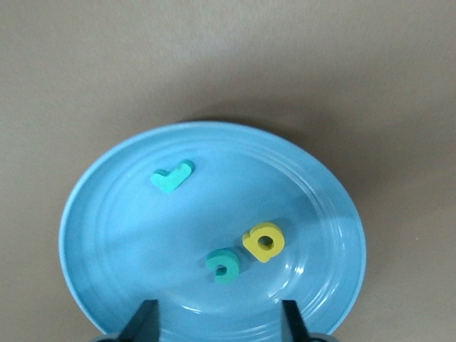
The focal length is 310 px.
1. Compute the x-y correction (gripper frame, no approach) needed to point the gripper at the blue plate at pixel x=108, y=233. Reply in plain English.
The in-plane displacement from the gripper axis to the blue plate at pixel x=108, y=233 amounts to 7.7 cm to the left and 3.4 cm up.
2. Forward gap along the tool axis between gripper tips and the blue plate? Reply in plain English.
The gripper's remaining advance to be level with the blue plate is 4.6 cm.
